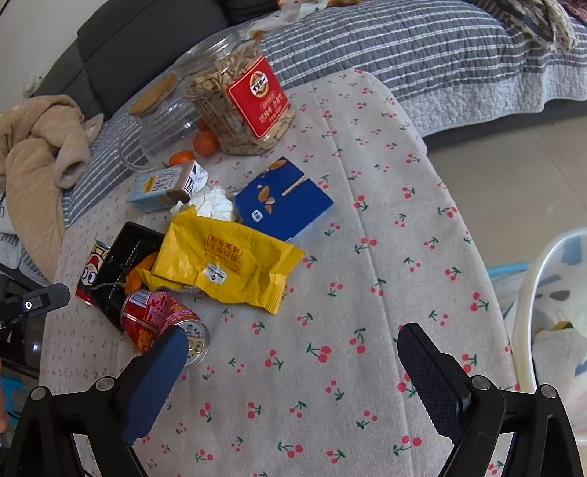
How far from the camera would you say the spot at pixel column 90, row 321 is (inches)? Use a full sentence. Along the camera's viewing axis, the spot at pixel column 90, row 321 is 11.8 in out.
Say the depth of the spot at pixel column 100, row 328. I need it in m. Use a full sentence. The depth of the spot at pixel column 100, row 328 is 0.283 m.
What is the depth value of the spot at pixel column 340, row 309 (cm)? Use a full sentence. The spot at pixel column 340, row 309 is at a depth of 18.2 cm.
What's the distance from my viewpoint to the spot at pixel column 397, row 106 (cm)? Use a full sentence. The distance between the lens and the spot at pixel column 397, row 106 is 28.9 cm.
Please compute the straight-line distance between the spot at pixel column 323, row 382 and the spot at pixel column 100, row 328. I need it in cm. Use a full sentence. The spot at pixel column 323, row 382 and the spot at pixel column 100, row 328 are 31.3 cm apart.
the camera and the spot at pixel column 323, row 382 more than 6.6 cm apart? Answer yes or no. yes
